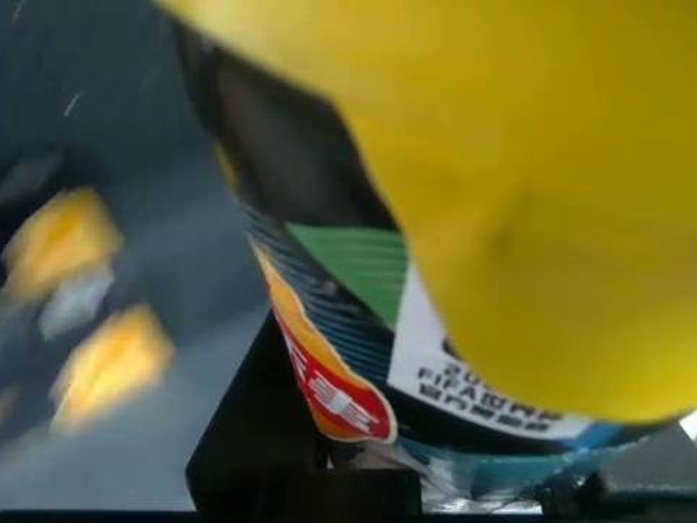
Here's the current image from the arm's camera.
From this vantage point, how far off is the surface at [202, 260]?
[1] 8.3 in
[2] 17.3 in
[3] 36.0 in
2
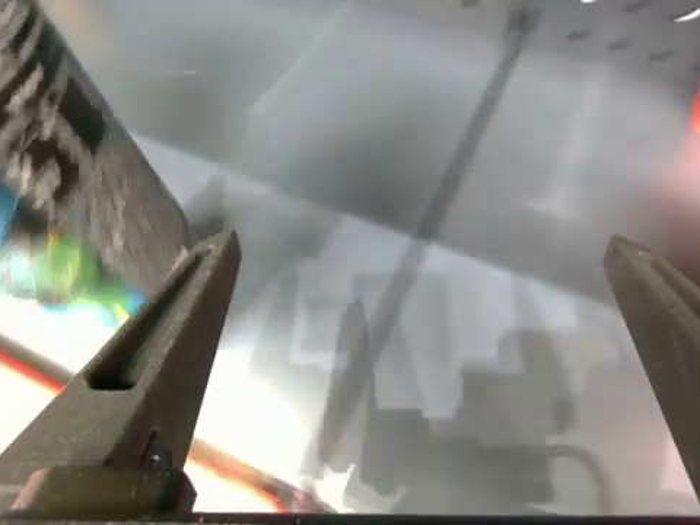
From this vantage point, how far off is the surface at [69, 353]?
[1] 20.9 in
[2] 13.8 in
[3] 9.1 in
3
